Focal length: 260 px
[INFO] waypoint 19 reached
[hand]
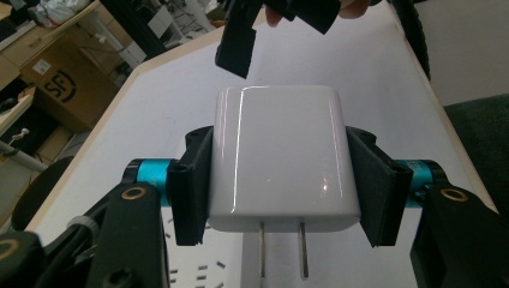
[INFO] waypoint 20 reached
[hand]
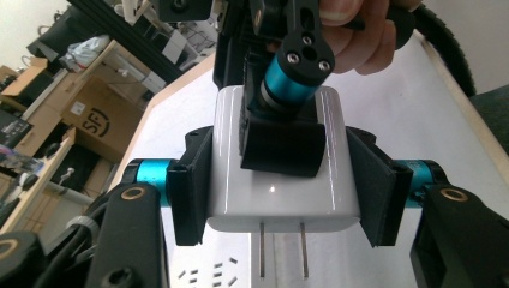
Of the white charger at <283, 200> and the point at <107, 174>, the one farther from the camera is the point at <107, 174>.
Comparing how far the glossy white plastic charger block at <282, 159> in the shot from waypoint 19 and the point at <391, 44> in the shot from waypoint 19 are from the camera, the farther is the point at <391, 44> in the shot from waypoint 19.
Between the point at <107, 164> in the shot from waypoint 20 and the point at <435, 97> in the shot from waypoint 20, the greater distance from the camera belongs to the point at <107, 164> in the shot from waypoint 20.
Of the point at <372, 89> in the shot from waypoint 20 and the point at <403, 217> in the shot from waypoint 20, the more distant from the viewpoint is the point at <372, 89> in the shot from waypoint 20.
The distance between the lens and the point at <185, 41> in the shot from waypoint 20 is 2698 millimeters.
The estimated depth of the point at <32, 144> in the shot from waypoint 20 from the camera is 2039 millimeters.
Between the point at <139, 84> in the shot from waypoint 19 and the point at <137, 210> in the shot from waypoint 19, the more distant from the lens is the point at <139, 84> in the shot from waypoint 19.
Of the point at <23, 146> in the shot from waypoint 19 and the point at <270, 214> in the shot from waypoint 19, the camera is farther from the point at <23, 146> in the shot from waypoint 19.
